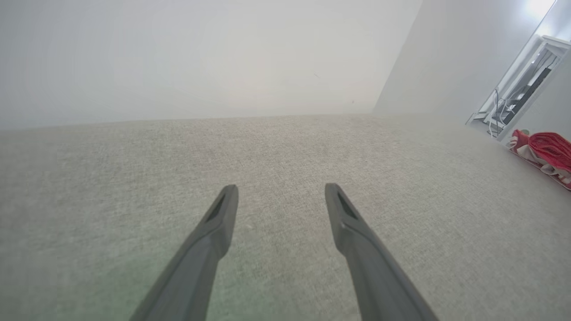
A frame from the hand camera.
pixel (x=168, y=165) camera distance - 19.8cm
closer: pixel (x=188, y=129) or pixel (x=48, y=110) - pixel (x=188, y=129)
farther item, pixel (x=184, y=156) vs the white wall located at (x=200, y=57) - the white wall located at (x=200, y=57)
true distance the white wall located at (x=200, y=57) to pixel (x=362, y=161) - 30.1cm
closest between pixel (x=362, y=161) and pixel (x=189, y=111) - pixel (x=362, y=161)
